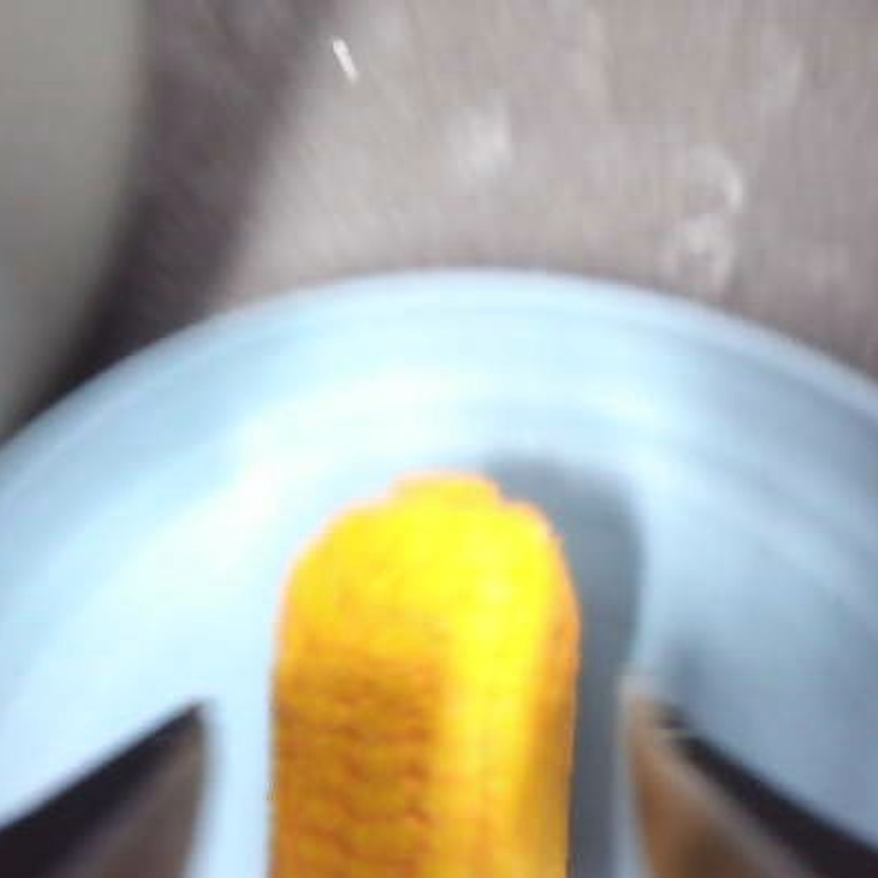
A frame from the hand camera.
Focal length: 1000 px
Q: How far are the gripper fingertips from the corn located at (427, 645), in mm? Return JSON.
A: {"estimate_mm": 17}
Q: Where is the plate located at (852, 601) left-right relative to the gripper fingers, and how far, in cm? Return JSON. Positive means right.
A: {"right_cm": 6.0}
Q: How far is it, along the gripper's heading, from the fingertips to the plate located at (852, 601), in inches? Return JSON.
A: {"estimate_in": 0.5}
